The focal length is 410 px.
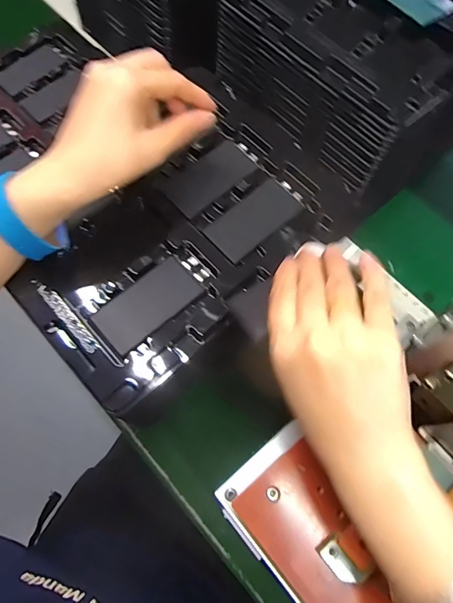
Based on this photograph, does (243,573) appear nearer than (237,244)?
No

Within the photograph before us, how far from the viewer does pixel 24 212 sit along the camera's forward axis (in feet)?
0.903

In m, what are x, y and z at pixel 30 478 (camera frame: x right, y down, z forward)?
(-0.375, 0.340, 0.780)

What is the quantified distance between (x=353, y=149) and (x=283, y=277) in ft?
0.593

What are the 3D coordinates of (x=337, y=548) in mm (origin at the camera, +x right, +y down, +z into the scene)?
(75, 167, 275)

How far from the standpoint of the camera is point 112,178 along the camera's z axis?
0.950ft

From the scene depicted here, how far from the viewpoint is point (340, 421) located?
0.711ft

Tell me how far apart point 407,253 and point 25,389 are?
27.22 inches

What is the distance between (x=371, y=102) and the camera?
0.325 metres

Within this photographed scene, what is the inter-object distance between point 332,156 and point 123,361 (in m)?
0.271

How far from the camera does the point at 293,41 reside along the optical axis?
358 mm

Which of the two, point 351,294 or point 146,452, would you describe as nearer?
point 351,294

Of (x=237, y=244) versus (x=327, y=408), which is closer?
(x=327, y=408)

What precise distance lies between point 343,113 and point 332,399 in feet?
0.851

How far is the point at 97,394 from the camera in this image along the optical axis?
0.289 meters

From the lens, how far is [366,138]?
0.357 meters

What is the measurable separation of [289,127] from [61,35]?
0.357 metres

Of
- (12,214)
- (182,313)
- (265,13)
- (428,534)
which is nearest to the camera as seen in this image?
(428,534)

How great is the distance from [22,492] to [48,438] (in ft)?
0.345

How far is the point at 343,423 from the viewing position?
0.709 feet

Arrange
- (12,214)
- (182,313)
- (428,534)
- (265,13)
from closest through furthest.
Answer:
(428,534)
(12,214)
(182,313)
(265,13)

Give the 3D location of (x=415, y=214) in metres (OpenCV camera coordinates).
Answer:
(0.237, -0.110, 0.510)

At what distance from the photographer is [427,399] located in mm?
290
